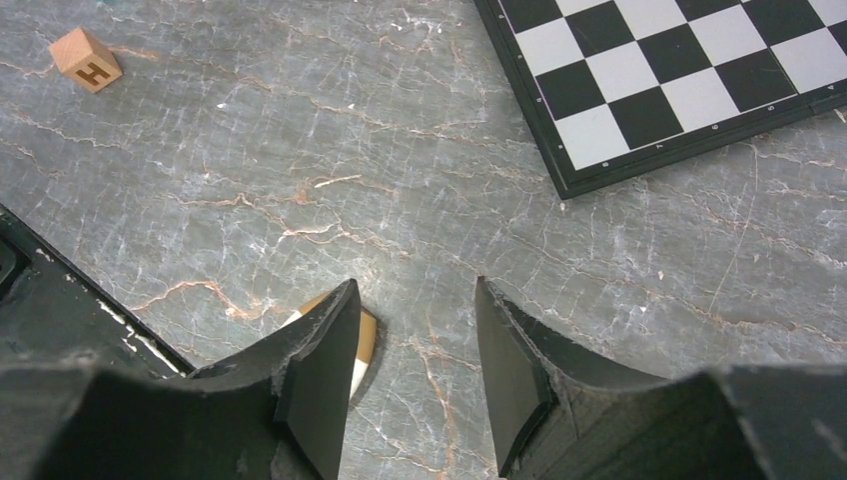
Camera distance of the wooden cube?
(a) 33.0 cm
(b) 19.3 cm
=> (a)
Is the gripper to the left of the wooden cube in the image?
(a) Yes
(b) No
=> (b)
